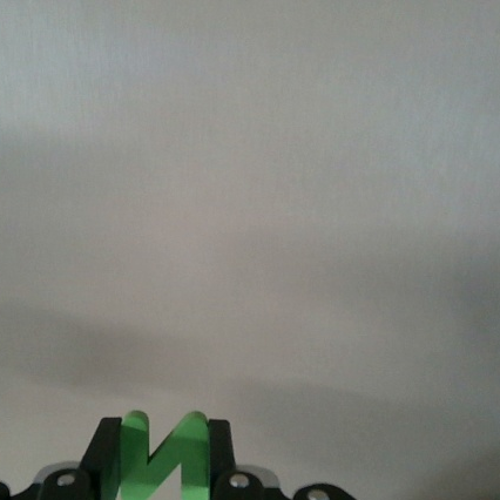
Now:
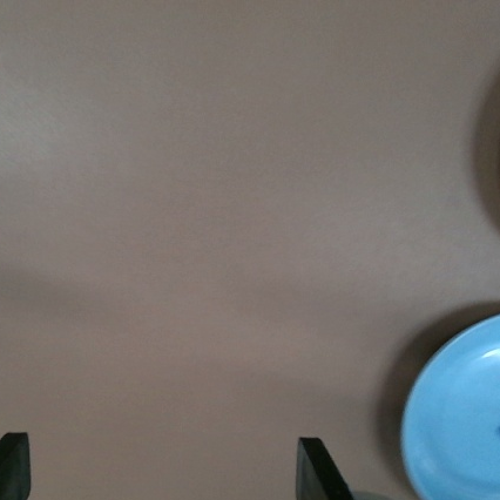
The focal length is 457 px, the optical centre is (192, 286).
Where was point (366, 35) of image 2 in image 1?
out of view
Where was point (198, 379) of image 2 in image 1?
[192, 206]
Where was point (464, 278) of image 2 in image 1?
out of view
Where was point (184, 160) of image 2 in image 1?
out of view
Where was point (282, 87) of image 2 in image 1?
out of view
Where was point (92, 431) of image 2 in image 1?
[21, 319]
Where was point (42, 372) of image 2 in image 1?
out of view
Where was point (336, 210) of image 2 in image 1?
out of view
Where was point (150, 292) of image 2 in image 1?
[82, 43]
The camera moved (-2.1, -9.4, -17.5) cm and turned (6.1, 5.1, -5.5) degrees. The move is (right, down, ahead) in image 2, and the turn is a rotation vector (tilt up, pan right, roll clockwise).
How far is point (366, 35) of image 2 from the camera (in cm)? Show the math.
Same point in image 1: out of view, so can't triangulate
Depth by eye: about 34.5 cm
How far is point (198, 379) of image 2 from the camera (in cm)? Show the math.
Same point in image 1: (192, 206)
Lens distortion: small
With the camera's turn undone = (192, 206) rotated by (-6.1, -5.1, 5.5) degrees = (157, 254)
Disparity in y = 254 - 379 = -125 px
Pixels from centre = 254 - 286 = -32 px
Depth = (focal length * move down - pixels from centre * move ahead) / disparity = (457 * (-9.4) - (-32) * (-17.5)) / (-125) = (-4295.8 - 560) / (-125) = -4855.8 / (-125) = 38.8 cm
